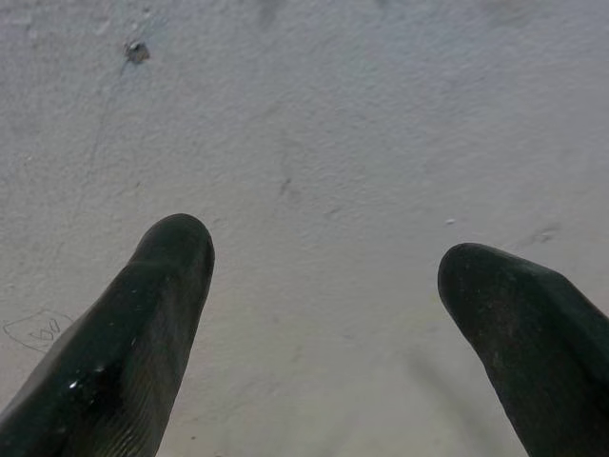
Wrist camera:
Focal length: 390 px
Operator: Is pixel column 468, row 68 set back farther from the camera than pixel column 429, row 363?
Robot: No.
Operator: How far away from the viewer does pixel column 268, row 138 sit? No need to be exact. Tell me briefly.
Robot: Approximately 17 centimeters.
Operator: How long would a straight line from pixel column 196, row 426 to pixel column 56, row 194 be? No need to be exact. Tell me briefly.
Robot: ~20 centimeters
